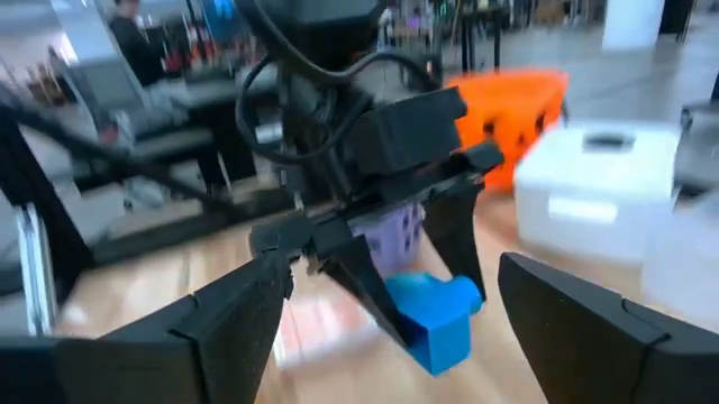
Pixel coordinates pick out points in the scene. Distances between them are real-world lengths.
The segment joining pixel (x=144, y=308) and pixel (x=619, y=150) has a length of 59.5 cm.
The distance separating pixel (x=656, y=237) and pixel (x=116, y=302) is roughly 55.0 cm.
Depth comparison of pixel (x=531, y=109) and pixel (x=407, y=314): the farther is pixel (x=531, y=109).
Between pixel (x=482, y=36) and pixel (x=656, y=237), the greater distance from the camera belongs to pixel (x=482, y=36).
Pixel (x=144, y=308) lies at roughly 41.2 cm from the camera.
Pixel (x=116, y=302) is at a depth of 42.9 cm.
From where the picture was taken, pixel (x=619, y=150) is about 44.8 cm away.
